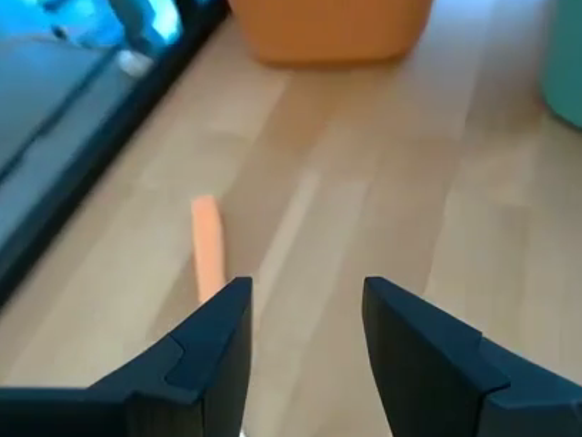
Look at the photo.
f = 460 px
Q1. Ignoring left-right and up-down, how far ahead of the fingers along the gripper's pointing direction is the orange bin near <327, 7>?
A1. Looks like 27.9cm.

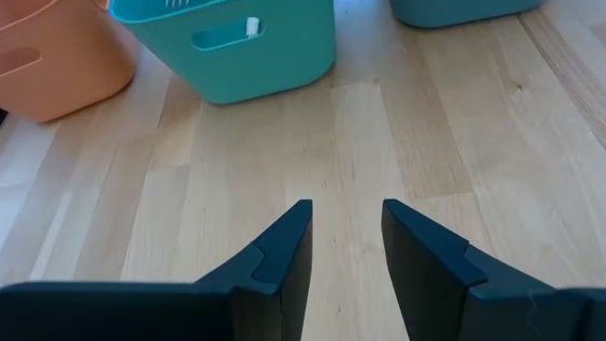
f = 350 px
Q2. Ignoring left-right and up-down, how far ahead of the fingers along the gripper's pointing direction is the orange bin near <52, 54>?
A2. Looks like 26.4cm.

